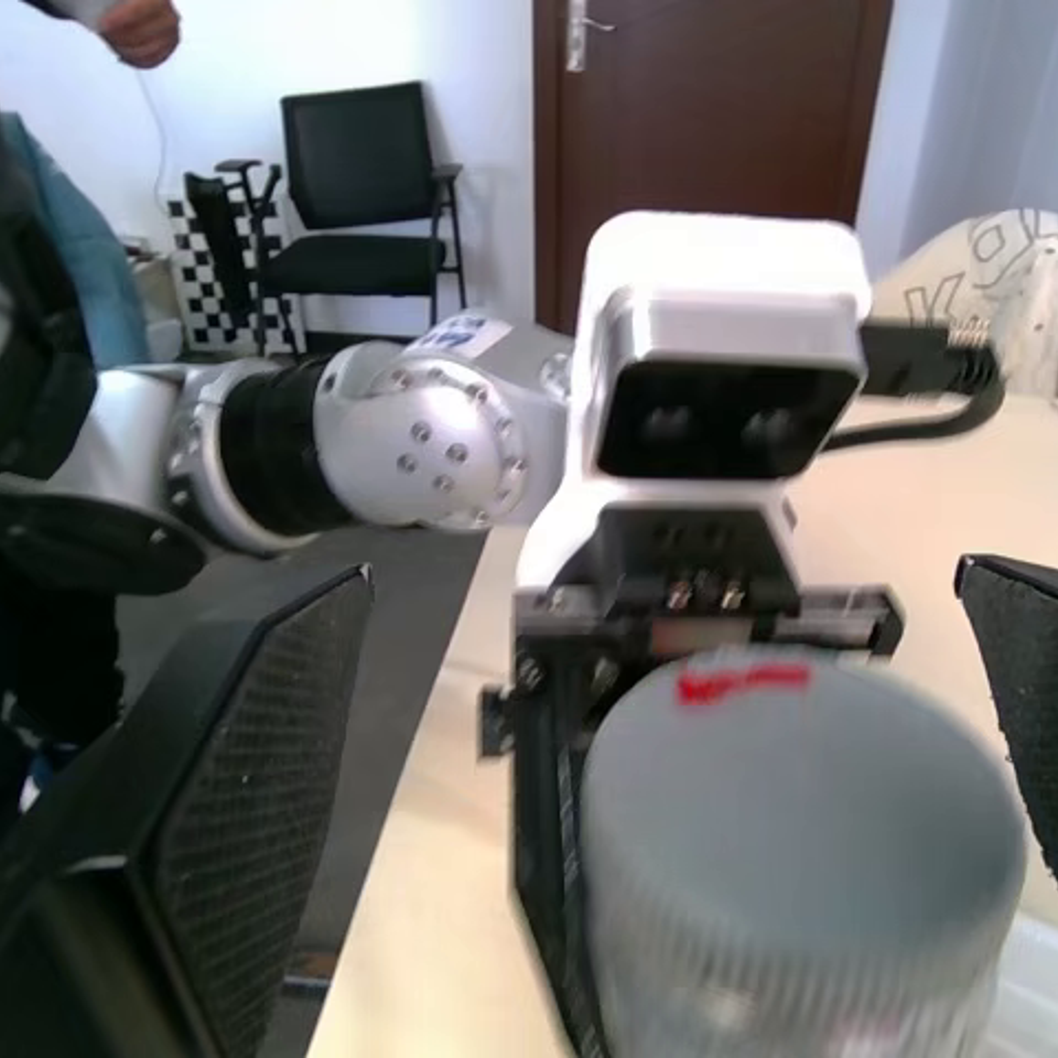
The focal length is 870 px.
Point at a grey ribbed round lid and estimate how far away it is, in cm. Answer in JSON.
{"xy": [801, 827], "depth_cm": 8.9}
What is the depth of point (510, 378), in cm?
25.0
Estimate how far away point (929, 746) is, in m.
0.102
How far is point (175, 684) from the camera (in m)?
0.068
